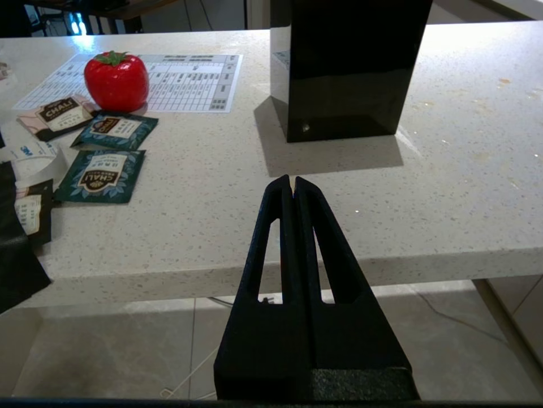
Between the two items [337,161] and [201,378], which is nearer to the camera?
[337,161]

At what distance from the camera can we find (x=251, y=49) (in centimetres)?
66.5

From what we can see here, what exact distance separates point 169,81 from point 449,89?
414mm

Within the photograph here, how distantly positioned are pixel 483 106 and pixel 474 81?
0.08 metres

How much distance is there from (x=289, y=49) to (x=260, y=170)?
0.402 feet

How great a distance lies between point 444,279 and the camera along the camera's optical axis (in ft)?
1.07

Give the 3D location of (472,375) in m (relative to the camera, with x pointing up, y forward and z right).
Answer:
(-0.500, 1.080, 0.583)

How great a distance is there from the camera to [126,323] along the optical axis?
46.60 inches

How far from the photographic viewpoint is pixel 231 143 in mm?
432

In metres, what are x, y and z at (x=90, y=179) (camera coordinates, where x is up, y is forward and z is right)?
(0.024, 0.366, -0.182)

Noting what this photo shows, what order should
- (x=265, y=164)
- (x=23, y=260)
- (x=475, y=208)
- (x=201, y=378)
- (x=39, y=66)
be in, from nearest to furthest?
1. (x=23, y=260)
2. (x=475, y=208)
3. (x=265, y=164)
4. (x=39, y=66)
5. (x=201, y=378)

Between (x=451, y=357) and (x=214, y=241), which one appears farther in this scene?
(x=451, y=357)

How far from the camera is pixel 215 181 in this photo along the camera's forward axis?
0.38m

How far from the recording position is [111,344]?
1133mm

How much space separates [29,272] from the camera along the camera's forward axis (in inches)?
11.57

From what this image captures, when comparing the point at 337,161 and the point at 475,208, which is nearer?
the point at 475,208

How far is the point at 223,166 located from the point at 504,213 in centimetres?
27.6

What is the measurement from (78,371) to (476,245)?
1.16m

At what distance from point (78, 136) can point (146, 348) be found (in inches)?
34.99

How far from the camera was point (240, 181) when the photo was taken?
380mm

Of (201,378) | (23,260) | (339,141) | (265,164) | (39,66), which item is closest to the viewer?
(23,260)

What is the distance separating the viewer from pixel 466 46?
67.8 centimetres

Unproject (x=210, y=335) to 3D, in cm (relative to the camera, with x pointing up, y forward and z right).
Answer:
(-41.4, 115.4, -19.3)
